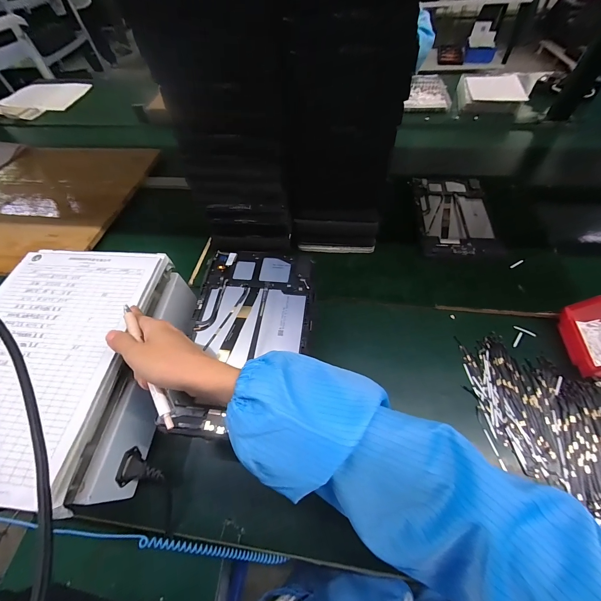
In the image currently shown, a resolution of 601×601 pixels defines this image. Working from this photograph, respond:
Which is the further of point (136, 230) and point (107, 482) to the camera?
point (136, 230)

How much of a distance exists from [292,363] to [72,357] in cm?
26.5

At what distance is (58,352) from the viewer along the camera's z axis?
1.071 ft

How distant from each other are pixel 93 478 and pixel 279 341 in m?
0.25

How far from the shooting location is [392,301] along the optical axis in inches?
19.56

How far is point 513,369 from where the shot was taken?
42.2 centimetres

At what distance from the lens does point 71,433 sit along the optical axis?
276mm

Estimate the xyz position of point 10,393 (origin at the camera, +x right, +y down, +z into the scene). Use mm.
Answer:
(-314, 101, 301)

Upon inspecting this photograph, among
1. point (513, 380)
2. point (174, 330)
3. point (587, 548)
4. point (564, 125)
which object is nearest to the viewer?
point (587, 548)

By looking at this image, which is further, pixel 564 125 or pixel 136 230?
pixel 564 125

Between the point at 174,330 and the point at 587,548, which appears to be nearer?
the point at 587,548

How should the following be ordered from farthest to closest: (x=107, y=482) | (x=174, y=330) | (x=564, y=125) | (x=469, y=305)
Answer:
(x=564, y=125) > (x=469, y=305) > (x=107, y=482) > (x=174, y=330)

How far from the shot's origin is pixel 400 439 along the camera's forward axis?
0.21 meters

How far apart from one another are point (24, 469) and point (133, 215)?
575 mm

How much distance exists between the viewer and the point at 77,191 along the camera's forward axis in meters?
0.76

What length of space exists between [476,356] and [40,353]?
1.960 ft

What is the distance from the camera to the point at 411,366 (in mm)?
444

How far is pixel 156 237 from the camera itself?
2.295ft

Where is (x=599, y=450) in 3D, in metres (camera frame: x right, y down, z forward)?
(0.388, 0.194, 0.359)

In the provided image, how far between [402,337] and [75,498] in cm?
46.4

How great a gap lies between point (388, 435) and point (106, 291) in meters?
0.38

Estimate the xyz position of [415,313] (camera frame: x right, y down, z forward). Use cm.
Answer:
(19.9, 2.3, 48.0)

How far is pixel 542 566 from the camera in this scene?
16.4 centimetres
